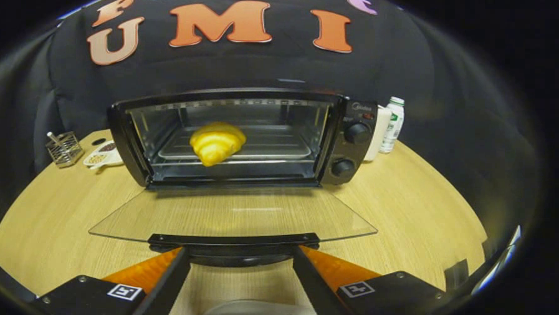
> Distance to the point at (159, 232) exceeds distance to the point at (301, 257) by how much? Tell me briefly.
Depth difference is 4.8 centimetres.
> Depth to the point at (318, 145), please. Tell me briefly.
About 26.8 centimetres.
> Is the distance from the camera to the point at (245, 270) greater than the distance to the point at (138, 131)? (Y/N)
N
> Of the point at (86, 141) and the point at (209, 276), which is a longer way from the camera? Tell me briefly.
The point at (86, 141) is further away.
> Straight-line distance, the point at (245, 270) to the point at (318, 145)? Tell me briefly.
My estimate is 20.4 centimetres.
> From the point at (301, 257), how far is the point at (86, 141)? Tell me briefly.
I get 82.6 centimetres.
